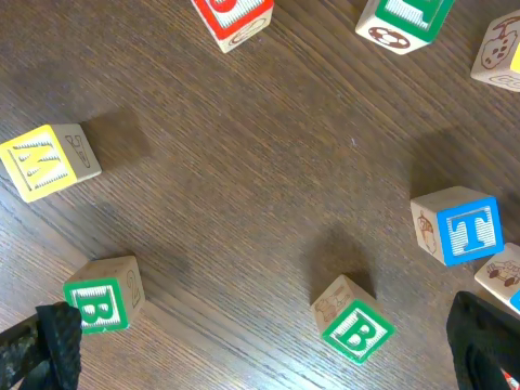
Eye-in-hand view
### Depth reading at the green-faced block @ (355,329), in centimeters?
Somewhere near 19 cm.

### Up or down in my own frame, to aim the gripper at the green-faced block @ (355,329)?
The gripper should go down.

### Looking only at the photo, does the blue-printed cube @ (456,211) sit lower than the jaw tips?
No.

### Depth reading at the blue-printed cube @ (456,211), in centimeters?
Somewhere near 17 cm.

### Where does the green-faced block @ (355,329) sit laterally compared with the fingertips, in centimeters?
6 cm right or so.

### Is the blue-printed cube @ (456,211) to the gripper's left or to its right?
From what I can see, right.

